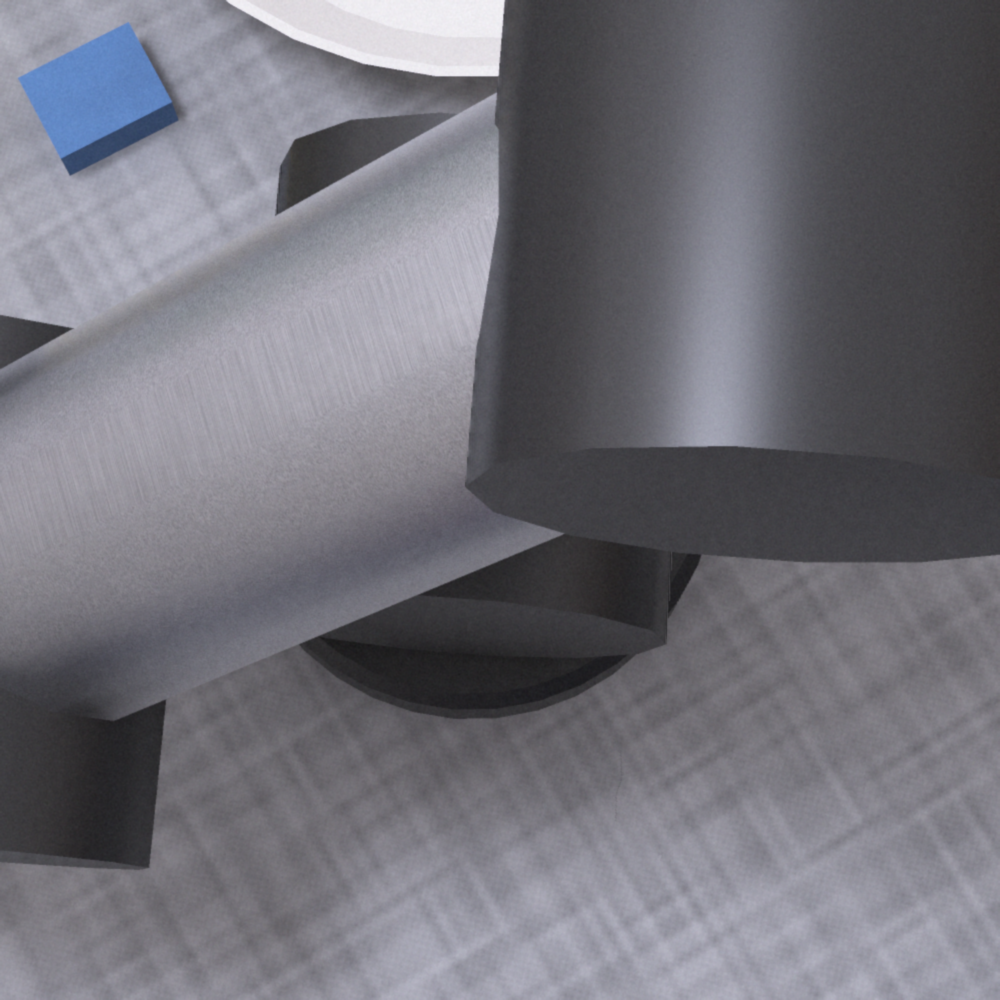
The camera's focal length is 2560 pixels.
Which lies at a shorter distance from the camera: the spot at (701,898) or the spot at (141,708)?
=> spot at (141,708)
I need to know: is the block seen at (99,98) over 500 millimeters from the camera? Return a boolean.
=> True
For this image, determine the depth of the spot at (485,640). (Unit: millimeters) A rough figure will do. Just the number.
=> 646
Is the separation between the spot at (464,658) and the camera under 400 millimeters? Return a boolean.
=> False
